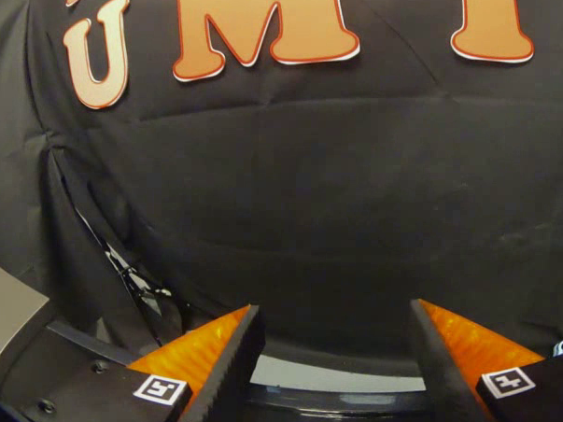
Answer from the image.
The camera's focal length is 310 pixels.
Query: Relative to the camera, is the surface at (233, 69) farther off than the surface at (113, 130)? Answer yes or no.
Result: No.
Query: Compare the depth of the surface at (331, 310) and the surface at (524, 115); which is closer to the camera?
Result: The surface at (524, 115).
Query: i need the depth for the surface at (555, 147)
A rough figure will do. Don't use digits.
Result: Forty-two centimetres.
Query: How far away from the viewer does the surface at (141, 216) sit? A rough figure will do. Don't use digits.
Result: Ninety-three centimetres.
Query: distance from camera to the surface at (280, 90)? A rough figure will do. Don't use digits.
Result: Fifty-six centimetres.
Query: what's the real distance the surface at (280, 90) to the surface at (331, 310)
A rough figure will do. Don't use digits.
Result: Sixty-seven centimetres.
